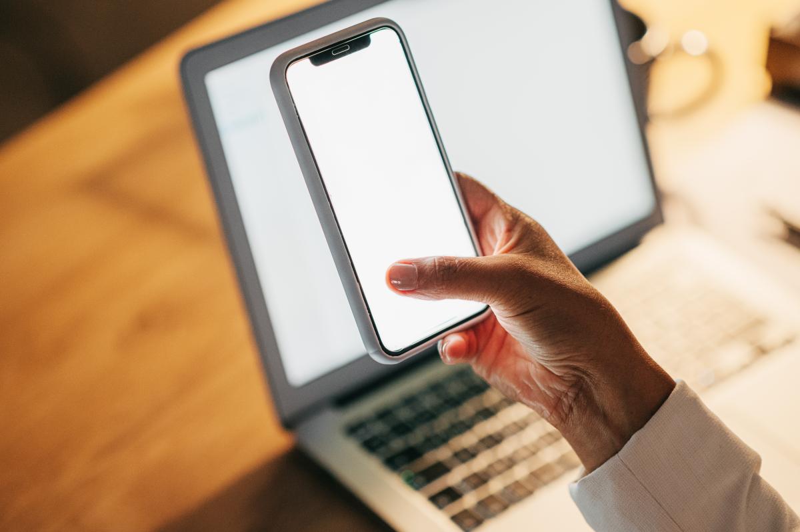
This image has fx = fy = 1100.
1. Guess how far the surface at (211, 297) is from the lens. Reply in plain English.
Approximately 623 mm.
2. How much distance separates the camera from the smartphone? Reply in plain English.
471 mm or so.
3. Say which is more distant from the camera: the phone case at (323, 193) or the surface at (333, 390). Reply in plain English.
The surface at (333, 390), I'd say.
